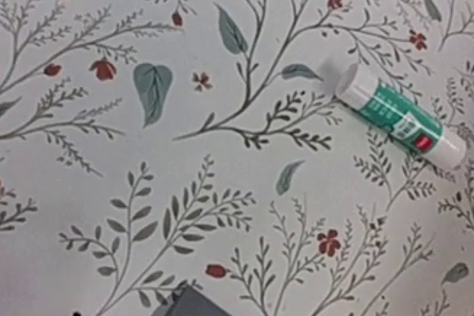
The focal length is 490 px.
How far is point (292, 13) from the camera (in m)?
0.30
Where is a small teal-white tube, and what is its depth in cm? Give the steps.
Location: (373, 99)
Endpoints: (390, 132), (412, 102)
Size in pixels = sqrt((412 - 390)^2 + (132 - 102)^2) = 37 px
Actual size ≈ 2.2 cm
Depth = focal length * actual size / size in pixels = 490 * 2.2 / 37 = 29.1 cm
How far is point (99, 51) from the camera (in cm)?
22.8
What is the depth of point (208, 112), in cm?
24.0
